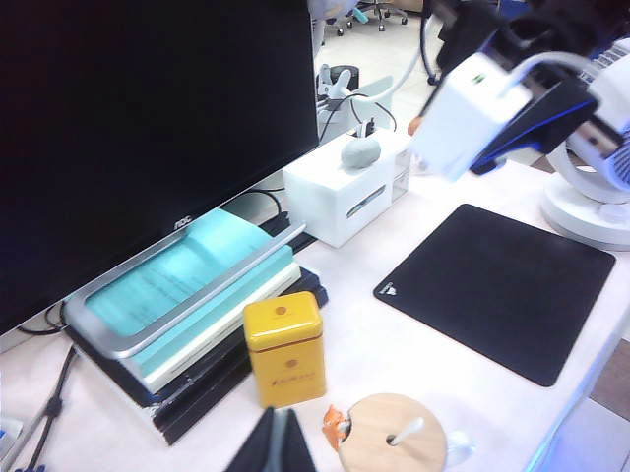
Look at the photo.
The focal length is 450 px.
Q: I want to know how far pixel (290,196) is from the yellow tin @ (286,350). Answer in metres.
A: 0.368 metres
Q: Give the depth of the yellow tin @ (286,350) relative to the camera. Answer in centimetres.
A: Roughly 49.1 centimetres.
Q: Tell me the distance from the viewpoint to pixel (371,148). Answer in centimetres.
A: Depth: 75.9 centimetres.
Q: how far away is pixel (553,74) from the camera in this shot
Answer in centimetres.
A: Roughly 30.9 centimetres from the viewpoint.
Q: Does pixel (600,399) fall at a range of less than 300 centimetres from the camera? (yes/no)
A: Yes
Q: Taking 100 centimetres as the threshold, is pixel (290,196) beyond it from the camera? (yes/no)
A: No
